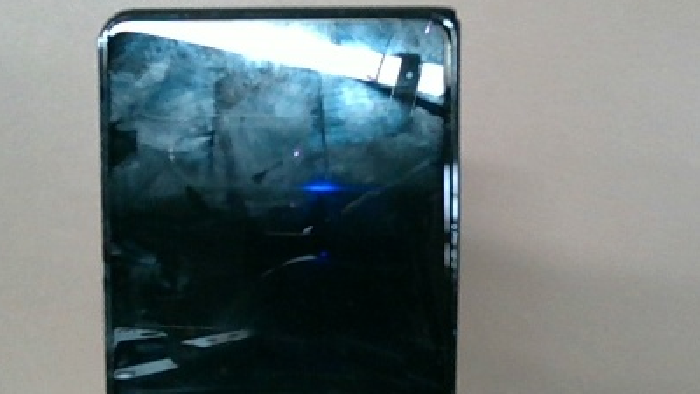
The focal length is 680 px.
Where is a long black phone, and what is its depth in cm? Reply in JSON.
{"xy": [282, 144], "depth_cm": 13.5}
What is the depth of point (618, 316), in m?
0.313
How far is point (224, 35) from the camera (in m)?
0.136
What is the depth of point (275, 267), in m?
0.136
